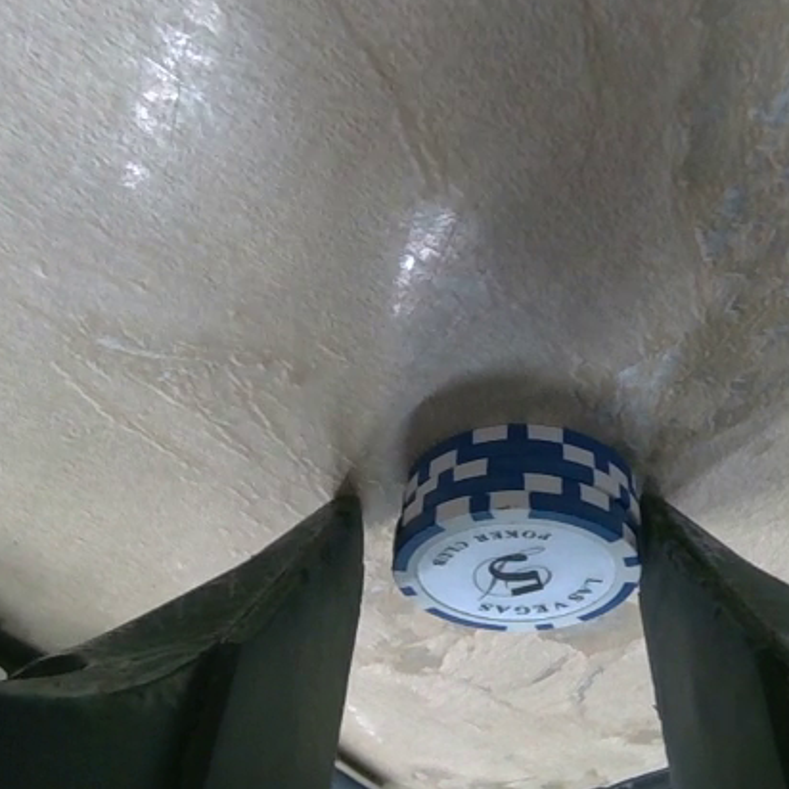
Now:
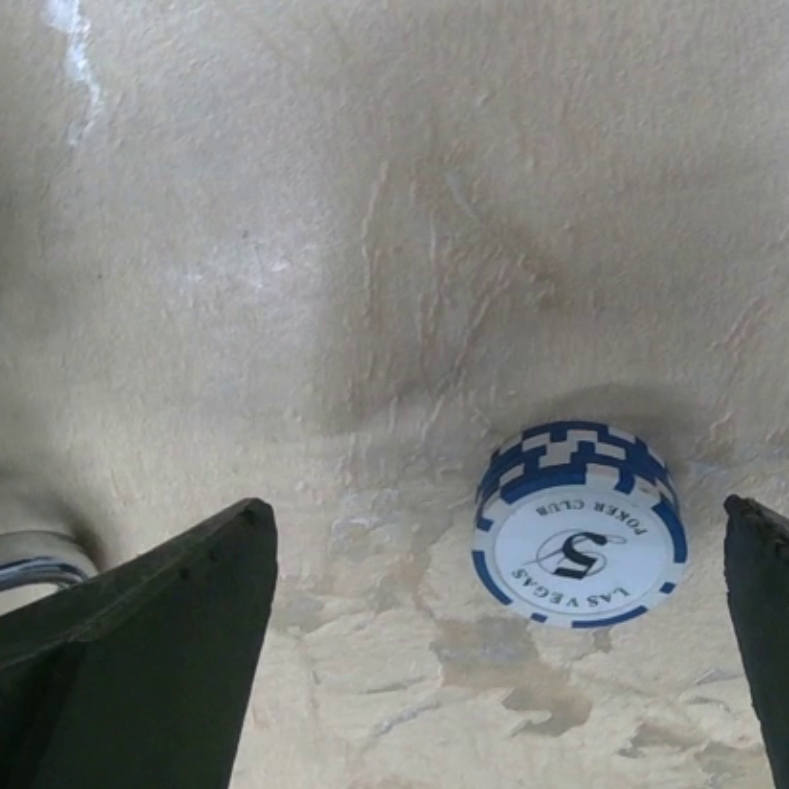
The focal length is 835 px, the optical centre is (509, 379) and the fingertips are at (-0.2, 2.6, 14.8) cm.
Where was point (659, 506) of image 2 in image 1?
[535, 512]
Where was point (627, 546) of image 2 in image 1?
[549, 551]
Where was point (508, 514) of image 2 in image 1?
[415, 577]
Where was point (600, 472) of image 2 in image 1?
[451, 511]
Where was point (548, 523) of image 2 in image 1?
[457, 567]
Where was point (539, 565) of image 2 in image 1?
[493, 595]
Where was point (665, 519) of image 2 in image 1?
[555, 518]
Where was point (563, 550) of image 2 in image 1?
[498, 577]
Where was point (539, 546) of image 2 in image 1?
[474, 584]
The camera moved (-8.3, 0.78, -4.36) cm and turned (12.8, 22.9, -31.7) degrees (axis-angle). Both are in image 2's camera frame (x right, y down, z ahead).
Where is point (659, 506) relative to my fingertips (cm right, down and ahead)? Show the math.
In image 1: (535, 512)
Lens distortion: small
Corrected for the turn = (535, 512) rotated by (-12.8, -22.9, 31.7) degrees = (48, 620)
Parallax in x = 48 - 659 = -611 px
Pixels from centre = 48 - 509 = -461 px
Depth = (focal length × move right - pixels from centre × move ahead) / parallax = (835 × (-8.3) - (-461) × (-4.36)) / (-611) = (-6930.5 - 2009.96) / (-611) = -8940.46 / (-611) = 14.6 cm
Right of the camera = (x - centre x) × depth / focal length = (659 - 509) × 14.6 / 835 = 2.6 cm
Down from the camera = (y - centre y) × depth / focal length = (506 - 379) × 14.6 / 835 = 2.2 cm
Offset = (right, down, depth) - fingertips = (2.6, 2.2, 14.6) - (-0.2, 2.6, 14.8) = (2.8, -0.4, -0.2) cm
Between the fingers? maybe
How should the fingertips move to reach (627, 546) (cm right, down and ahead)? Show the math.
In image 1: (549, 551)
Lens distortion: small
Corrected for the turn = (549, 551) rotated by (-12.8, -22.9, 31.7) degrees = (34, 670)
Parallax in x = 34 - 627 = -593 px
Pixels from centre = 34 - 509 = -475 px
Depth = (focal length × move right - pixels from centre × move ahead) / parallax = (835 × (-8.3) - (-475) × (-4.36)) / (-593) = (-6930.5 - 2071) / (-593) = -9001.5 / (-593) = 15.2 cm
Right of the camera = (x - centre x) × depth / focal length = (627 - 509) × 15.2 / 835 = 2.1 cm
Down from the camera = (y - centre y) × depth / focal length = (546 - 379) × 15.2 / 835 = 3.0 cm
Offset = (right, down, depth) - fingertips = (2.1, 3.0, 15.2) - (-0.2, 2.6, 14.8) = (2.3, 0.4, 0.4) cm
Between the fingers? maybe
